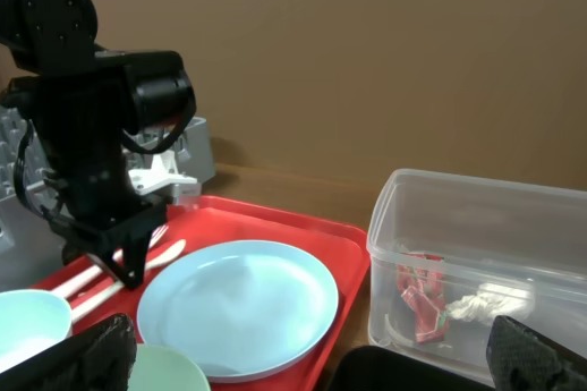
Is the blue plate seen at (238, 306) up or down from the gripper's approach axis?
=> Down
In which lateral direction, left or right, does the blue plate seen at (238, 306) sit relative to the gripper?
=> Left
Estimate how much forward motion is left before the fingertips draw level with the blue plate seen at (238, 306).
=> 210 mm
